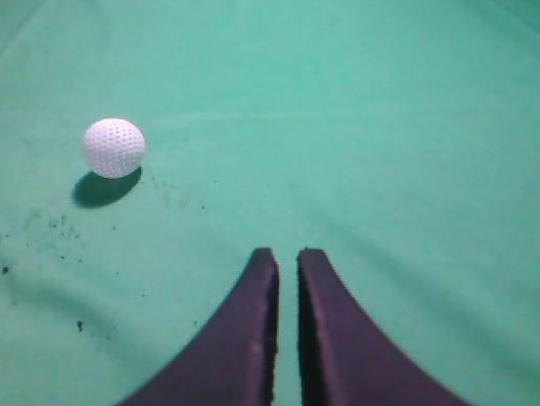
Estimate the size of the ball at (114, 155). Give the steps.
Physical size ≈ 3.8 cm
Opposite edges: (114, 118), (114, 178)
Size in pixels = 178 - 118 = 60 px
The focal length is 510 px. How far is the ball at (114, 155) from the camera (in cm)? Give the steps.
Distance = focal length · physical size / size in pixels = 510 · 3.8 / 60 = 32.3 cm
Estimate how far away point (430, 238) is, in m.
0.28
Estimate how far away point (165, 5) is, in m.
0.57
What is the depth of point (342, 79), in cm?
42.2
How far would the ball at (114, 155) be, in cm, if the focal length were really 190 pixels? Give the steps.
Distance = focal length · physical size / size in pixels = 190 · 3.8 / 60 = 12.0 cm
